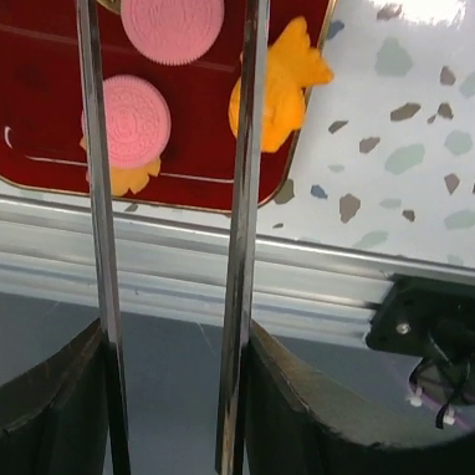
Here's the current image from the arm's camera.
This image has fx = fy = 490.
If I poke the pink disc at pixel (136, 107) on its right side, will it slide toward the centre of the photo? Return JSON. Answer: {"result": "no"}
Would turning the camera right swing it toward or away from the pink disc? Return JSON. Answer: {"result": "away from"}
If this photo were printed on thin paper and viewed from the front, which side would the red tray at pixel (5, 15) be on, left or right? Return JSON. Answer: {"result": "left"}
